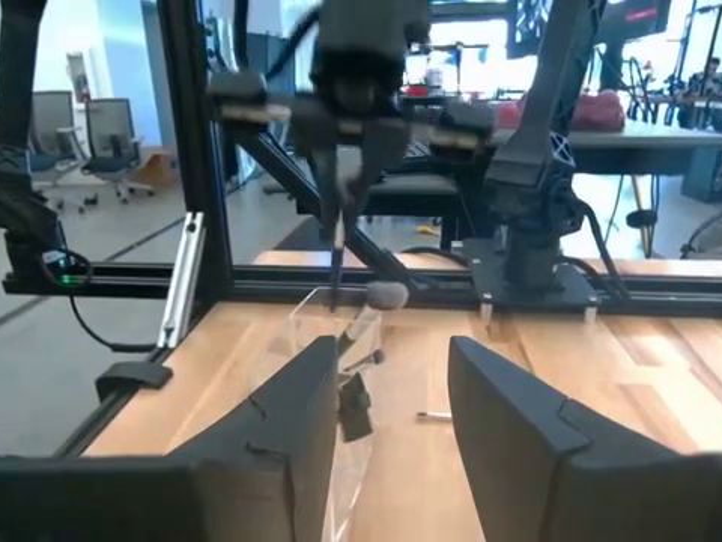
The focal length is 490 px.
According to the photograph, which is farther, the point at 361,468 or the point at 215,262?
the point at 215,262

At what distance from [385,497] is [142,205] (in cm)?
441.1

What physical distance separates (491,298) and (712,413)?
0.210 metres

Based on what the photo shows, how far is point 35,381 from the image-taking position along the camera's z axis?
1827 mm

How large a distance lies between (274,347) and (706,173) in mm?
4381

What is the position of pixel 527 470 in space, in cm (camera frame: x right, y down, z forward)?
(2.4, 2.9, 7.0)

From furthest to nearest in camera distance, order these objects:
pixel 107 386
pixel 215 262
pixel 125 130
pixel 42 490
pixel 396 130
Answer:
1. pixel 125 130
2. pixel 215 262
3. pixel 107 386
4. pixel 396 130
5. pixel 42 490

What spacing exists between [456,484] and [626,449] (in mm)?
275

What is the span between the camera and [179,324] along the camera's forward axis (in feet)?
1.595

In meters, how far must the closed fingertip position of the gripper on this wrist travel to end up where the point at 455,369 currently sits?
0.015

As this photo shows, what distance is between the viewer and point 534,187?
1.577 ft

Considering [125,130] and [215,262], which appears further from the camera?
[125,130]

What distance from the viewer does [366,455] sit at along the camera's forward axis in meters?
0.335

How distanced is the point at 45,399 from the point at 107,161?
2.801 meters

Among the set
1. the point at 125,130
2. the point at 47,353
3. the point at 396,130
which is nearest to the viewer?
the point at 396,130

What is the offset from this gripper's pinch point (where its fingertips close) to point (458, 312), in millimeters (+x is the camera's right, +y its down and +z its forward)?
(98, 26, 428)

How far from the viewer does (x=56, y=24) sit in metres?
3.725

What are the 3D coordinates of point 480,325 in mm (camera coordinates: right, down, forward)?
(124, 57, 510)

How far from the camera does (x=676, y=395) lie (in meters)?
0.393

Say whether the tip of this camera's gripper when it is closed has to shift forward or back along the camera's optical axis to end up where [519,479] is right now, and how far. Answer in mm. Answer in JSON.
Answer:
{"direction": "back", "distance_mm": 36}

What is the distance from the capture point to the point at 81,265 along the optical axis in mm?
611

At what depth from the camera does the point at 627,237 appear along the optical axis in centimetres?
118.2

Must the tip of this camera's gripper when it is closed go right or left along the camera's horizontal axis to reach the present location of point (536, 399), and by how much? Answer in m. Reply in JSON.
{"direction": "right", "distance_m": 0.019}

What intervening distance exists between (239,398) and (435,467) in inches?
6.63

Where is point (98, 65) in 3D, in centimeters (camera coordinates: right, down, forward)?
(-220.4, -172.3, 402.8)

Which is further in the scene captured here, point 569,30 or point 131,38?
point 131,38

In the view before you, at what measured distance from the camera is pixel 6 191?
544 mm
